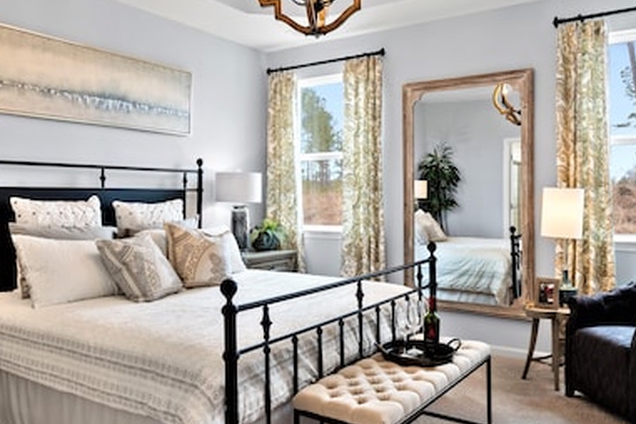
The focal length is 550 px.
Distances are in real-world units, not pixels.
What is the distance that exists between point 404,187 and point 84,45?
9.48 feet

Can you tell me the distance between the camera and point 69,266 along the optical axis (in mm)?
3067

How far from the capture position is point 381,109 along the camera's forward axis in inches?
199

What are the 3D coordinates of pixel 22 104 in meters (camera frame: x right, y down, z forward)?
(-2.00, -0.73, 3.64)

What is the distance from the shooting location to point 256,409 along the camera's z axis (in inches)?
88.0

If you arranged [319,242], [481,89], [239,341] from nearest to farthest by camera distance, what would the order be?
1. [239,341]
2. [481,89]
3. [319,242]

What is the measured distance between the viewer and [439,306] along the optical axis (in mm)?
4843

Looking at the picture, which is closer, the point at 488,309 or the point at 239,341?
the point at 239,341

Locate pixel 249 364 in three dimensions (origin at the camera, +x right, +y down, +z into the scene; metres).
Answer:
(-0.28, 0.61, 2.23)

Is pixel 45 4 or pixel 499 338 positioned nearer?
pixel 45 4

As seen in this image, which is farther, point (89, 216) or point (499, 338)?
point (499, 338)

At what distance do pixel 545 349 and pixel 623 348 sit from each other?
1250mm

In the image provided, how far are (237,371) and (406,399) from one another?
694 millimetres

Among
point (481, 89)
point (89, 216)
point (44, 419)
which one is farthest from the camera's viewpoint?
point (481, 89)

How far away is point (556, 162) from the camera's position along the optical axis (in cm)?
426

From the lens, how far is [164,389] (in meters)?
2.19

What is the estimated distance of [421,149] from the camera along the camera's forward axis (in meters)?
4.93

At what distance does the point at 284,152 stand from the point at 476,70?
79.1 inches

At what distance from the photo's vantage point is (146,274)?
3132mm

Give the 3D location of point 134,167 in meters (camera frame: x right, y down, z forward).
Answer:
(-1.48, -0.36, 4.38)

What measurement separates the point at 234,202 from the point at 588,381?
3088mm

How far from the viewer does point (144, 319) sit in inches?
103

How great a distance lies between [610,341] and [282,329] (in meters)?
2.02
